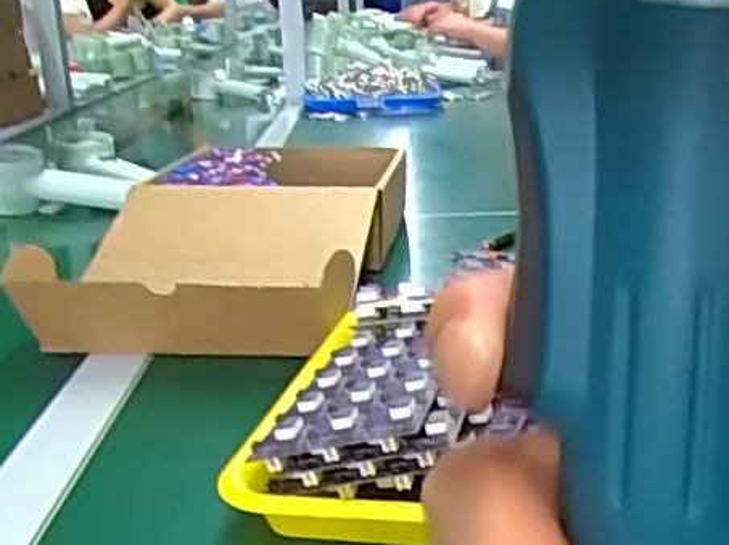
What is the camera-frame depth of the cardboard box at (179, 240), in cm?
75.2
